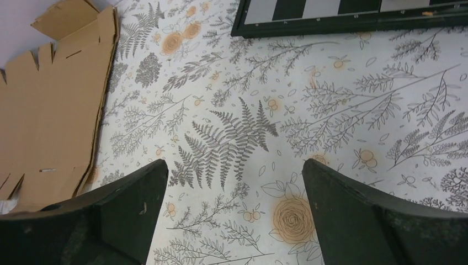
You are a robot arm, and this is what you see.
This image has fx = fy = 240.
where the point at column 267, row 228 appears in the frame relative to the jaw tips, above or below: below
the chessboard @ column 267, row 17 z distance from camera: 10.8 in
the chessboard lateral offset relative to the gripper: 1.4 in to the right
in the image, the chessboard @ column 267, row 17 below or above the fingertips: above
